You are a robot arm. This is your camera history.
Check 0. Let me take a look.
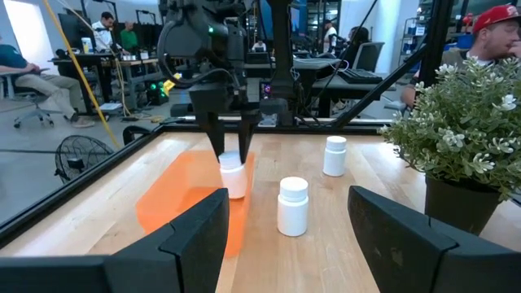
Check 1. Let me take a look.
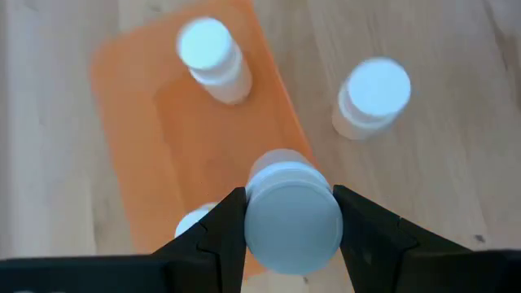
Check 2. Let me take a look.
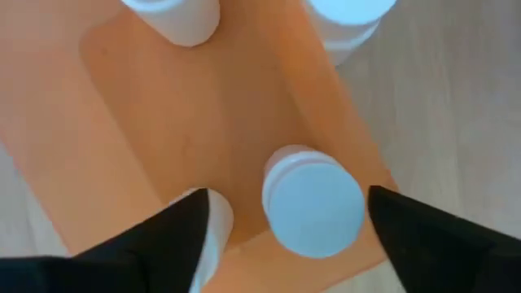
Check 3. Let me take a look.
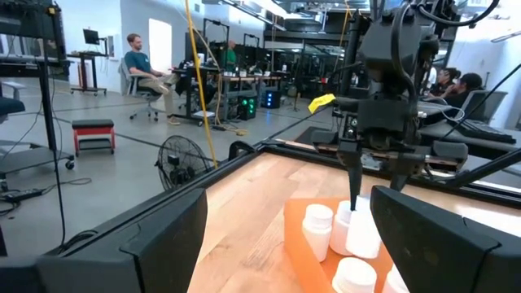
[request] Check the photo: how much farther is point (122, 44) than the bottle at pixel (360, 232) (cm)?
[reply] 476.6 centimetres
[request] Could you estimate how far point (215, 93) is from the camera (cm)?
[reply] 465.2 centimetres
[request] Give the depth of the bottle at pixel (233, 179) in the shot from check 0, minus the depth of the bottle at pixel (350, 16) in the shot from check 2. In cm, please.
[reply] 30.8 centimetres
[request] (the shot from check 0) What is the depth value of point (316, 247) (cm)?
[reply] 32.7 centimetres
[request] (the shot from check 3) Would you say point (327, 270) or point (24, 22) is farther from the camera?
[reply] point (24, 22)
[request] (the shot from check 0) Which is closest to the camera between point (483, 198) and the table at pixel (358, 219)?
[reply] the table at pixel (358, 219)
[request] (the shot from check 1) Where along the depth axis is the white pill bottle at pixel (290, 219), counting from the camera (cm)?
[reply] 8.8 centimetres
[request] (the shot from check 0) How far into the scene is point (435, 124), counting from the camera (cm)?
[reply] 28.7 centimetres
